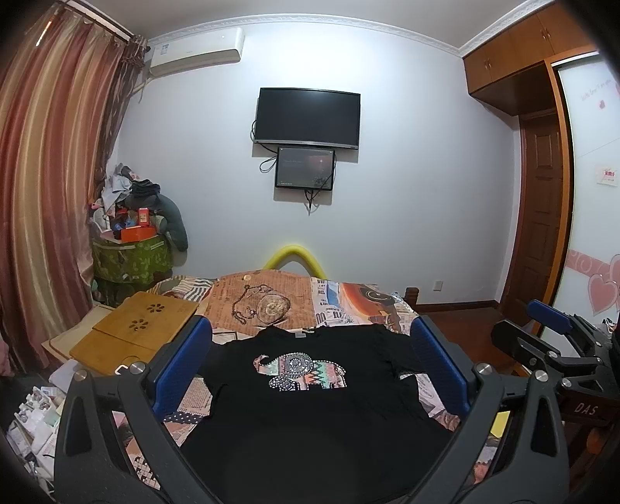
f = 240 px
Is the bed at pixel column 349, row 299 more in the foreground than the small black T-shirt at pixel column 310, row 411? No
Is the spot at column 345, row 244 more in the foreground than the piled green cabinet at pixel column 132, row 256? No
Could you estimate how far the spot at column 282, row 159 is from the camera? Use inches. 59.9 inches
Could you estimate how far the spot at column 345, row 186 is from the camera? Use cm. 165.4 centimetres
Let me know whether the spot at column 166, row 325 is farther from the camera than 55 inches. No
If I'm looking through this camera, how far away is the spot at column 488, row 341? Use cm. 142.7 centimetres
